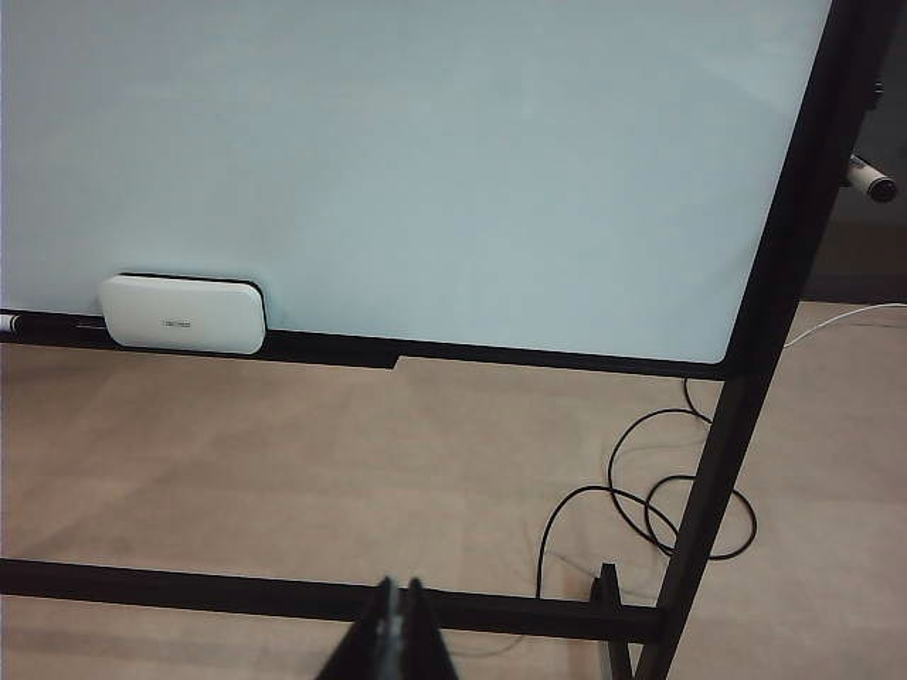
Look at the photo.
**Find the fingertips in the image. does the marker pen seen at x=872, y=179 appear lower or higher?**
The marker pen seen at x=872, y=179 is higher in the image.

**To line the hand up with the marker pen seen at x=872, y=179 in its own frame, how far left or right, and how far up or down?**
Move the gripper 26.6 cm to the right and 4.9 cm down.

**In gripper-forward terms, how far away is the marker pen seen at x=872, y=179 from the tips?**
Estimated 35.1 cm.

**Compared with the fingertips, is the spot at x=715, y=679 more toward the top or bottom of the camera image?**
The spot at x=715, y=679 is nearer the bottom of the camera image than the fingertips.

